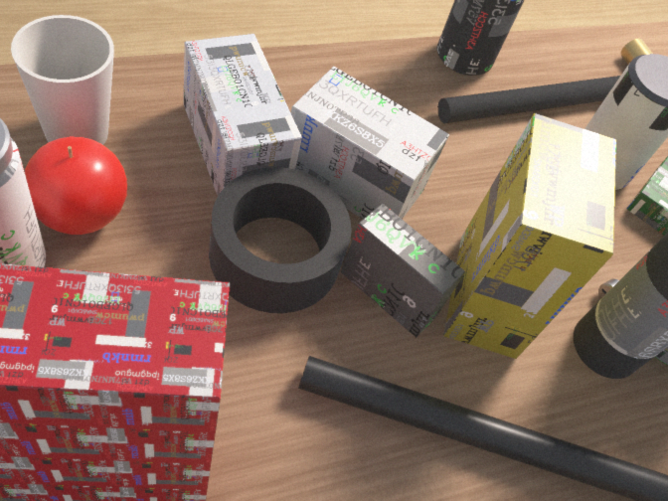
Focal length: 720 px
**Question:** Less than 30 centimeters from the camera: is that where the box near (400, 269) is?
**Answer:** no

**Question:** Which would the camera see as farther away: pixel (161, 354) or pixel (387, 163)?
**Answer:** pixel (387, 163)

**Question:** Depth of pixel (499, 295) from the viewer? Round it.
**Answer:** ~52 centimeters

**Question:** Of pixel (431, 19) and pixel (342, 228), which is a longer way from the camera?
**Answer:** pixel (431, 19)

